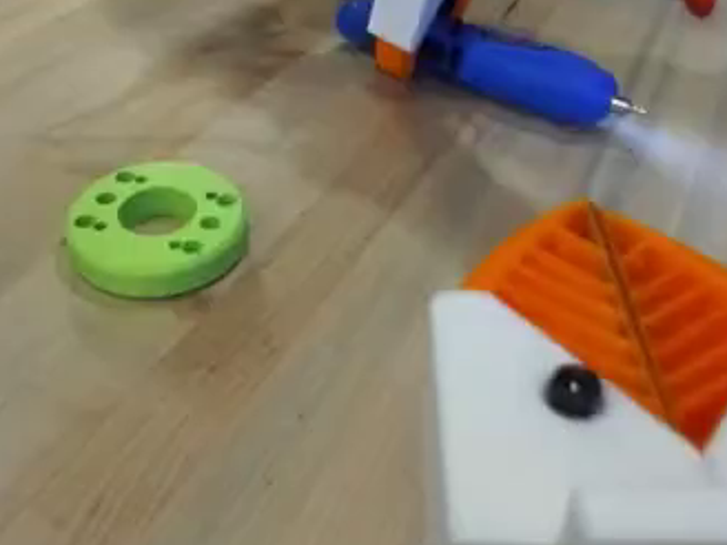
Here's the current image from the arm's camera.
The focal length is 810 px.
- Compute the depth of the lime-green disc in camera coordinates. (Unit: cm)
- 37.7 centimetres
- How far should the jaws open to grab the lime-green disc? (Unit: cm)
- 8.3 centimetres
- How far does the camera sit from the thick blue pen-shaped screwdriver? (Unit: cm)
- 51.9 centimetres
